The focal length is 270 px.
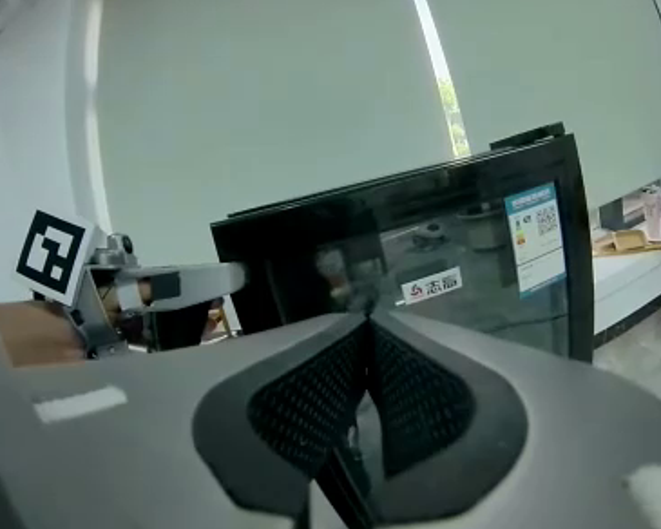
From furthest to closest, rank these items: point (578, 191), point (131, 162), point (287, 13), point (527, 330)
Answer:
point (131, 162) > point (287, 13) > point (527, 330) > point (578, 191)

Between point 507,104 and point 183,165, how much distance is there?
1.541 m

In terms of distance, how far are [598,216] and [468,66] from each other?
126.4 cm

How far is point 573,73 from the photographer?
79.7cm

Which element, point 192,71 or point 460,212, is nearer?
point 460,212

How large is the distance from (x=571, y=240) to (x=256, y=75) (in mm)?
1271

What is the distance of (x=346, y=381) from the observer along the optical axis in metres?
0.107

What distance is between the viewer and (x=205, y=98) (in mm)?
1077

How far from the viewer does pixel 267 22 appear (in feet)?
3.043

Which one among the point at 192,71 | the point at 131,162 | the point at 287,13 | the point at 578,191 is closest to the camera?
the point at 578,191

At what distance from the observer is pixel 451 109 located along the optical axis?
3.105ft

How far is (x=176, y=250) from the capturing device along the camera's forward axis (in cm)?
132.3

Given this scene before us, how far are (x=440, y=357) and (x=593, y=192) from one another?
1.632 m

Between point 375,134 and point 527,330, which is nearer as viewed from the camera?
point 527,330

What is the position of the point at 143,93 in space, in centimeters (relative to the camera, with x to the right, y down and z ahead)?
(-100.9, -79.7, 111.8)

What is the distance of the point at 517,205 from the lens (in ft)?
0.814

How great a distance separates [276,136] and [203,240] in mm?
595

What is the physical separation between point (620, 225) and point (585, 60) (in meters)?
1.001

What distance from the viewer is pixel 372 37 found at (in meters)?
0.891

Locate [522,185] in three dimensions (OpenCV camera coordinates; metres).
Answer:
(0.204, -0.074, 0.240)

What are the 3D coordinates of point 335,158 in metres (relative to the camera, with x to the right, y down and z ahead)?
(0.015, -0.434, 1.078)

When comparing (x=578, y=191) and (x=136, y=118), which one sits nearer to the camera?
(x=578, y=191)

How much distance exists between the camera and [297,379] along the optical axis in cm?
8.2
